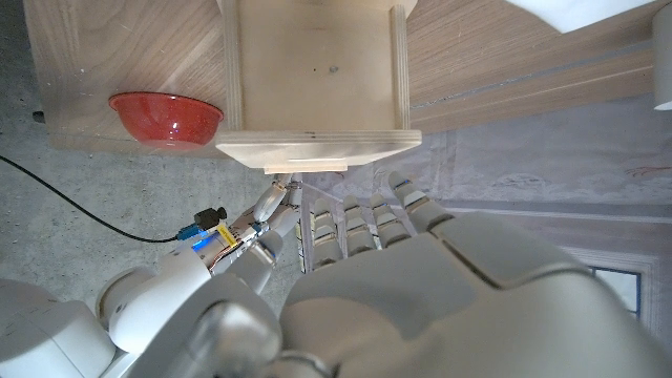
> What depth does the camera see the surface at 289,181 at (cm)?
About 40.2 cm
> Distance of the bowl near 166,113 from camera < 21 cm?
No
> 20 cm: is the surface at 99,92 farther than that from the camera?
Yes
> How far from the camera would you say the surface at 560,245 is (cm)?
About 50.7 cm
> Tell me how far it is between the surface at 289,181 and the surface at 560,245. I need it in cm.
About 59.2 cm
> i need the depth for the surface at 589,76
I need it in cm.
About 35.2 cm
